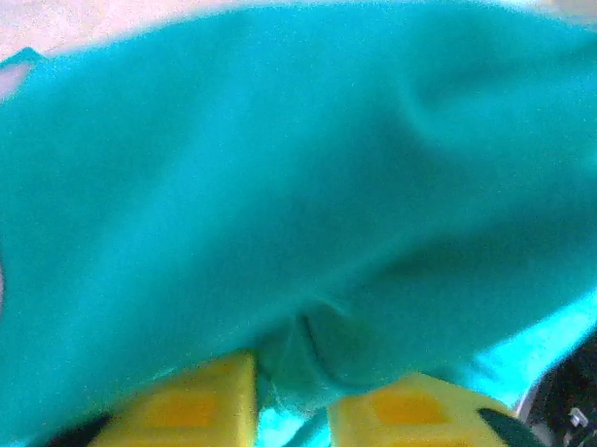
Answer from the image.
more remote of pixel <175, 296> and pixel <584, 383>:
pixel <584, 383>
pixel <232, 314> camera range:
6.6 centimetres
spatial distance pixel <581, 54> to pixel <232, 314>:
7.0 centimetres
range pixel <314, 347> to pixel <175, 296>:
2.5 centimetres
pixel <408, 327> depth:
6.5 centimetres
